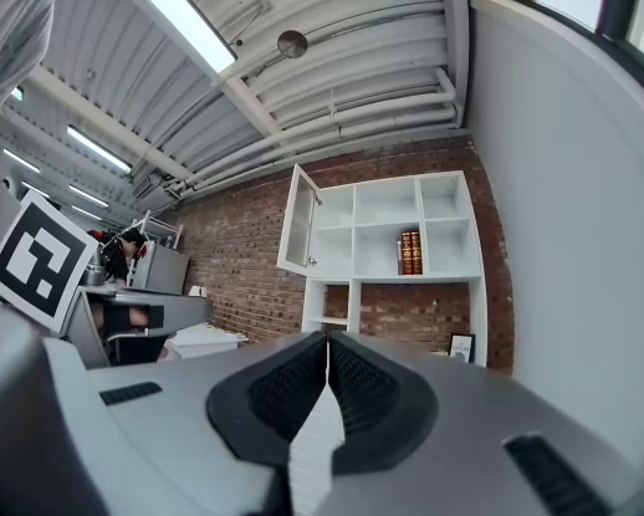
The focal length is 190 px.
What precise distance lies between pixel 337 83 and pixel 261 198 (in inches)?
56.02

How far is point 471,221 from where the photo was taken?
84.5 centimetres

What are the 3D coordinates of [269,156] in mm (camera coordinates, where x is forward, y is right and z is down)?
(1783, -565, -1067)

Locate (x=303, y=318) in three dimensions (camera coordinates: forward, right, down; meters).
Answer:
(1.123, -0.110, 0.371)

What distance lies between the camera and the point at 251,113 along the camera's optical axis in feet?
4.770

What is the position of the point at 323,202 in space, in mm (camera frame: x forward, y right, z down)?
(1376, 13, -422)

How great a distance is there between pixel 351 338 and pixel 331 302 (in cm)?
132.1

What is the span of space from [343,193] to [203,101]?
1879 mm

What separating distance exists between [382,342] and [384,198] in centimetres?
135.6

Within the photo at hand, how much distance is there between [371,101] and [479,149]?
1.066 metres

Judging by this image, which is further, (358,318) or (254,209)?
(254,209)

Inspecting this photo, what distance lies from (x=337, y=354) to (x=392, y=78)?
199.5 centimetres

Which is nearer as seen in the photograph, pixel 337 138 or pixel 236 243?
pixel 337 138

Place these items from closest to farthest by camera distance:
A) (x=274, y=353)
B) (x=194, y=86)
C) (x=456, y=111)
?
(x=274, y=353)
(x=456, y=111)
(x=194, y=86)

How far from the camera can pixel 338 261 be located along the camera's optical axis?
4.510ft

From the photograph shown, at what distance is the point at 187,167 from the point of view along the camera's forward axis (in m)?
2.558

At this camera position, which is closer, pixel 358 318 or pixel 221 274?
pixel 358 318

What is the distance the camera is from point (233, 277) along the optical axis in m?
1.910

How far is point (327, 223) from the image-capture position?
1425 mm

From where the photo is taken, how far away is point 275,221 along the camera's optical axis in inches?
73.12

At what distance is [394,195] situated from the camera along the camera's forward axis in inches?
48.90

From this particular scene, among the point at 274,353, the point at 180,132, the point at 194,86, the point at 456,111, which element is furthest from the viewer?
the point at 180,132

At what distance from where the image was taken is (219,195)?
2.498 metres
